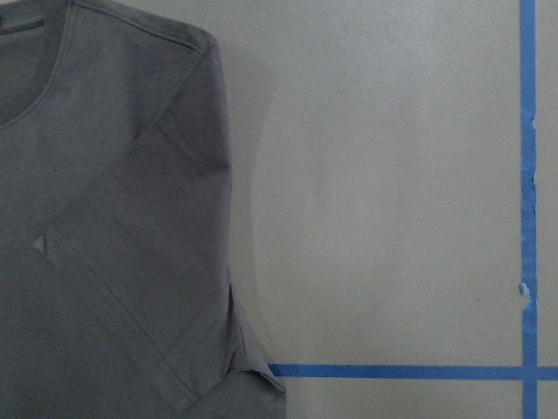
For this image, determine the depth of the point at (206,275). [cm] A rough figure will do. Its depth is about 30 centimeters.
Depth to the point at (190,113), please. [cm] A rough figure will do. The camera is 30 centimeters from the point at (190,113).
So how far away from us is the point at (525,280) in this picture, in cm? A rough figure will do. 28 centimeters from the camera.
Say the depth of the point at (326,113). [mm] 293 millimeters from the camera.
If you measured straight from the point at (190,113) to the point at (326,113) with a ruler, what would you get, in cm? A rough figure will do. I get 10 centimeters.
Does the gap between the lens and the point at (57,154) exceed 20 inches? no
